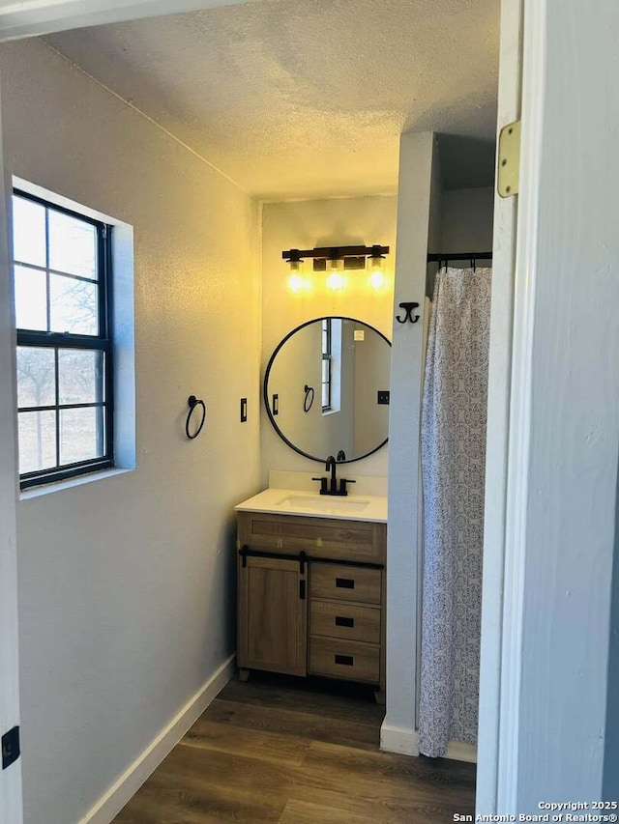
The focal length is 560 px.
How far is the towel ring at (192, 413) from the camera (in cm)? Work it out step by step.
Opposite edges: (194, 395), (189, 440)
Actual size ≈ 19.9 cm
Size in the image = sqrt((194 - 189)^2 + (440 - 395)^2) = 45 px
Distance = focal length * actual size / size in the image = 560 * 19.9 / 45 = 247.6 cm
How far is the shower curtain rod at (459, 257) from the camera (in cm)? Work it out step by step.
Opposite edges: (427, 258), (492, 257)
Actual size ≈ 26.7 cm
Size in the image = sqrt((492 - 427)^2 + (258 - 257)^2) = 65 px
Distance = focal length * actual size / size in the image = 560 * 26.7 / 65 = 230.0 cm
